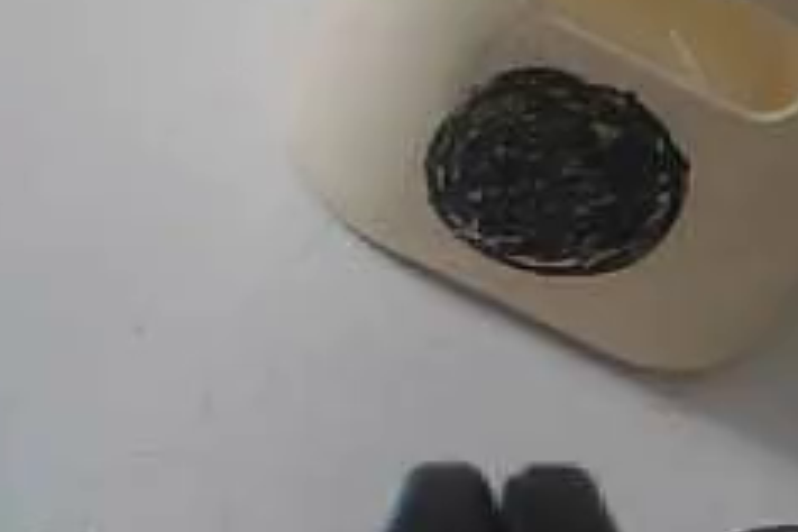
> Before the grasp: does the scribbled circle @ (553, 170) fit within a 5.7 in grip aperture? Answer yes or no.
Yes
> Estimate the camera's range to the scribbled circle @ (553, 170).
It's 0.436 m away.
